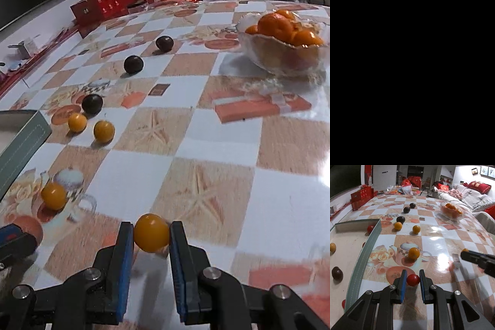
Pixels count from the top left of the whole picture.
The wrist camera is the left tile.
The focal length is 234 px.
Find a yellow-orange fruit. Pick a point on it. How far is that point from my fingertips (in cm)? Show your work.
Where the fingertips would meet: pixel (151, 235), depth ≈ 12.9 cm
Yellow-orange fruit: pixel (151, 233), depth ≈ 11.6 cm
Ahead = object depth - fingertip depth = 11.6 - 12.9 = -1.3 cm
Right of the fingertips ≈ 0.0 cm
Down from the fingertips ≈ -0.5 cm
Total distance = sqrt(ahead^2 + right^2 + down^2) = sqrt((-1.3)^2 + 0.0^2 + (-0.5)^2) = 1.4 cm
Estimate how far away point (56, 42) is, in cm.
184.5
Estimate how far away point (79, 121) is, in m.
0.25
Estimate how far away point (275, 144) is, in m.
0.16
